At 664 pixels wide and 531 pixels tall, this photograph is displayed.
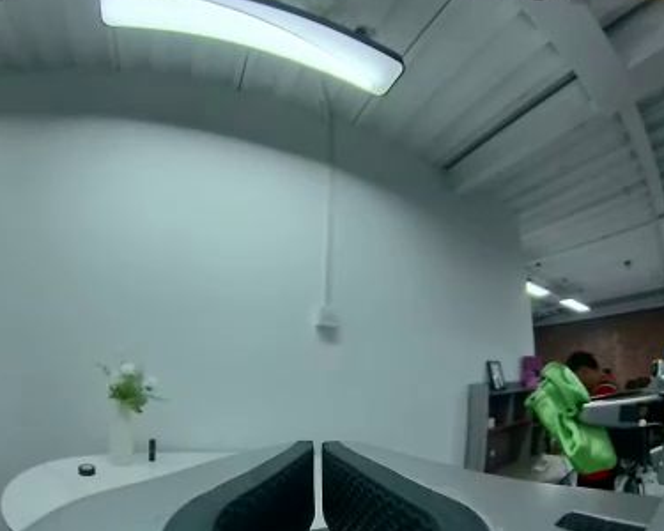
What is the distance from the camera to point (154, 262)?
3.051ft

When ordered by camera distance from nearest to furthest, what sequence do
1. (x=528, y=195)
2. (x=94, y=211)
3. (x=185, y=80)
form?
(x=94, y=211)
(x=185, y=80)
(x=528, y=195)

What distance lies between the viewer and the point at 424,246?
5.312 feet

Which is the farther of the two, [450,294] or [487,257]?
[487,257]

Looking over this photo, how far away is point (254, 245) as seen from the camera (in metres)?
1.139

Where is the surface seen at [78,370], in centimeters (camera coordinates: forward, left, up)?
(67.3, 91.0, -34.3)

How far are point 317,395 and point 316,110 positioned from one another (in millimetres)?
1605

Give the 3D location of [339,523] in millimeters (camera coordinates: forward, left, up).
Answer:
(74, -5, -97)

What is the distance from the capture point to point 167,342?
85.7 centimetres

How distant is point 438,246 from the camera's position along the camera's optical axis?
5.517 ft

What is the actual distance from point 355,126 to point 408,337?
4.402 feet

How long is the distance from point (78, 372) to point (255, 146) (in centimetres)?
127.7

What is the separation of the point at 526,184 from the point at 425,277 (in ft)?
4.893

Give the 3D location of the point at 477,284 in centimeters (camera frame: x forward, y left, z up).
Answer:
(177.1, -101.5, -10.5)

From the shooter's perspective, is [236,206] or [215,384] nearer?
[215,384]

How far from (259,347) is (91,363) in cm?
65.2

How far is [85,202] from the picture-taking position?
2.845 feet

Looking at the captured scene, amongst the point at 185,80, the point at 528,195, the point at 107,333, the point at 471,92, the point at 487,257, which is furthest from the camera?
the point at 528,195

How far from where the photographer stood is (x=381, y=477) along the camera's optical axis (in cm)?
6.6

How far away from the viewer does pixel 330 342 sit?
1151 millimetres

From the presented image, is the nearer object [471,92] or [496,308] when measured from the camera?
[471,92]

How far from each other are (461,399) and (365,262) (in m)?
1.011

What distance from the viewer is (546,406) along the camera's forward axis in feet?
0.821
